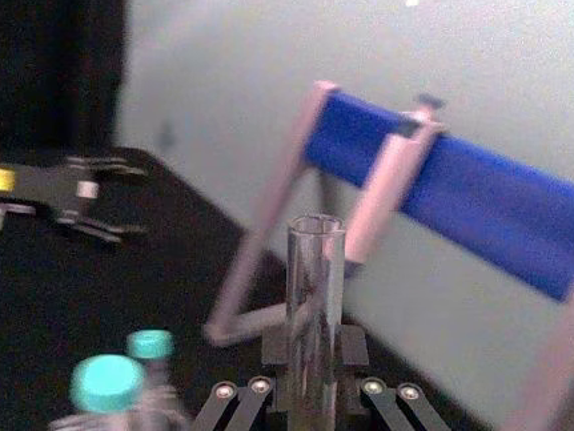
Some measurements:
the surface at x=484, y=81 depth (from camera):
47.0 centimetres
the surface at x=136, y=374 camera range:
30.7 centimetres
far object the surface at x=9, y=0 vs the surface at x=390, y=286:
the surface at x=9, y=0
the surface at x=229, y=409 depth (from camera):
13.2 centimetres
